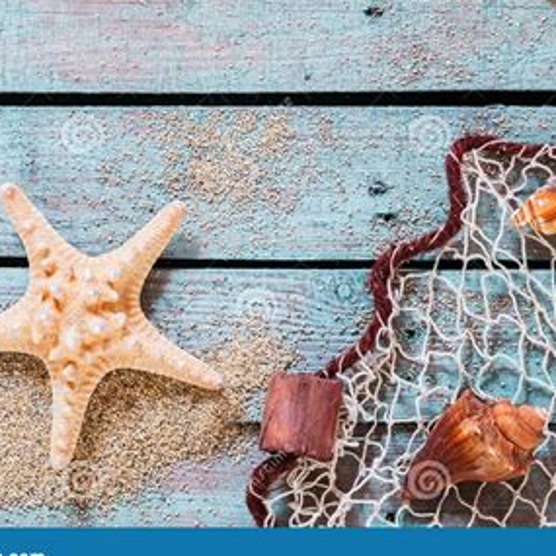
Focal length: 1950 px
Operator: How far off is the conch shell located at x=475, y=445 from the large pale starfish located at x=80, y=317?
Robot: 0.210 metres
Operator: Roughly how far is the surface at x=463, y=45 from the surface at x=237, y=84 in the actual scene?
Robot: 0.121 metres
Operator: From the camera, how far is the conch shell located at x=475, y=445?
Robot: 0.976 metres
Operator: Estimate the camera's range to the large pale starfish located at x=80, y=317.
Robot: 0.991 metres
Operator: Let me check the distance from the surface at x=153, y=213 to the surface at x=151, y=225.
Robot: 0.021 metres
